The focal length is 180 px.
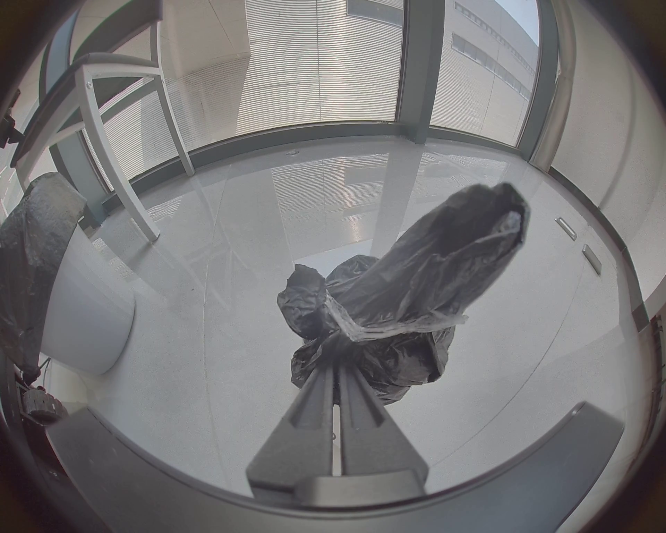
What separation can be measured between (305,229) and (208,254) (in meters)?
0.179

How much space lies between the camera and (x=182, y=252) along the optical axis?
28.3cm

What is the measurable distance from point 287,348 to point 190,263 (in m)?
0.234

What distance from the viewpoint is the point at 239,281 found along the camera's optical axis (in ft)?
0.791

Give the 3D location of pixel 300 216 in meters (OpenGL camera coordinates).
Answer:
(-0.057, 0.094, -0.329)

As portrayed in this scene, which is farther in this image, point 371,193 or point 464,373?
point 371,193

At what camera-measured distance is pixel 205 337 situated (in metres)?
0.189

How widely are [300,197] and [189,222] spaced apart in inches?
10.49

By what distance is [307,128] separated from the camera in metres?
0.588

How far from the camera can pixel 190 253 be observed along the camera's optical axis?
0.920ft

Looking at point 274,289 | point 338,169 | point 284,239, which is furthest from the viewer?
point 338,169

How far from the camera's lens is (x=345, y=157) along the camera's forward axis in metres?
0.529

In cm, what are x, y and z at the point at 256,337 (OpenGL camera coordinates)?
(-8.8, -8.3, -19.2)

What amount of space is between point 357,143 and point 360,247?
0.587 meters

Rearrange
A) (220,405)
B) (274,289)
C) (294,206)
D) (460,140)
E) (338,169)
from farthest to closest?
(460,140) → (338,169) → (294,206) → (274,289) → (220,405)

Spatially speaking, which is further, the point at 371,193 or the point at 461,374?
the point at 371,193

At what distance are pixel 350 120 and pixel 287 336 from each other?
0.902 meters

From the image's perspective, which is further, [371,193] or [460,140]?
[460,140]

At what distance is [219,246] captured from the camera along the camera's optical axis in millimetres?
287

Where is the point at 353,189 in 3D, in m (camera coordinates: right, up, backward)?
(0.052, 0.177, -0.392)

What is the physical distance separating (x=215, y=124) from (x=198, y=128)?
2.93 inches

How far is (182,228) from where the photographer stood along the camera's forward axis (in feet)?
1.082

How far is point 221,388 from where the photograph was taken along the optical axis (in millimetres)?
153
